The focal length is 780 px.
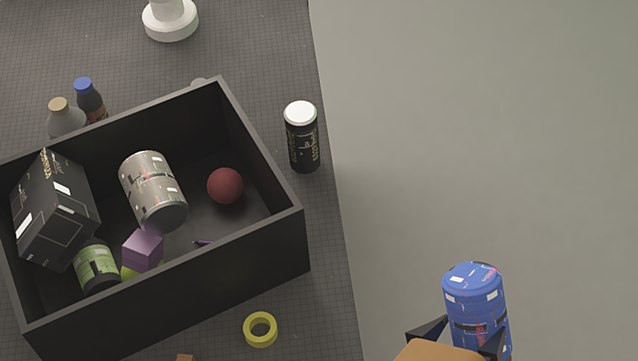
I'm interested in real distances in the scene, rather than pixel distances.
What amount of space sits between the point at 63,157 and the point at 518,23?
6.071 ft

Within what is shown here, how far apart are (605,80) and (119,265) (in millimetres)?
1772

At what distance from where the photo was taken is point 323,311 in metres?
1.176

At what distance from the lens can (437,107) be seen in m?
2.415

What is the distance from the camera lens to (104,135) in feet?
3.984

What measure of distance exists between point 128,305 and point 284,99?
0.539 meters

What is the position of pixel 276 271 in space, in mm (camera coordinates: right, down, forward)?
(-64, 136, 1172)

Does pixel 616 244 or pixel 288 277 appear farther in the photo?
pixel 616 244

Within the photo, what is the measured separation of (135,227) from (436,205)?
1.109 m

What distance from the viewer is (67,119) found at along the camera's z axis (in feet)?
4.180

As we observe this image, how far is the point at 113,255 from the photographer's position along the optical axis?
4.106ft

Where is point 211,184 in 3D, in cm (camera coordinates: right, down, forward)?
(-17.4, 0.7, 126.5)

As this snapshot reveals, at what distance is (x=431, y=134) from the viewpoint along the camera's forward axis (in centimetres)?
235.2

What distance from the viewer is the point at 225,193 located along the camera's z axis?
49.62 inches

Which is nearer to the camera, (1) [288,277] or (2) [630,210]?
(1) [288,277]

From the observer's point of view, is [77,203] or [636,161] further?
[636,161]

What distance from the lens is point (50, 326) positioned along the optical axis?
1006 mm
